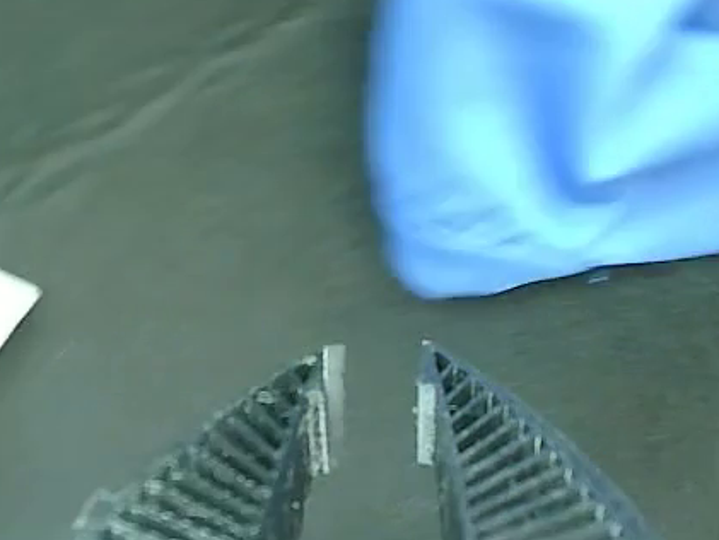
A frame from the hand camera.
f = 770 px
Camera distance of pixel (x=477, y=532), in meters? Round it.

0.09 meters

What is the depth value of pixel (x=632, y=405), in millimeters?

277 millimeters

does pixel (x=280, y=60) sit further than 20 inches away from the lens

No

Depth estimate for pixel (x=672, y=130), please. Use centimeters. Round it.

19 centimeters

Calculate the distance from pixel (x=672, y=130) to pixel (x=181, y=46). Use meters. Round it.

0.14 meters

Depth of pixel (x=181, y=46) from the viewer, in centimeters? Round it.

23 centimeters

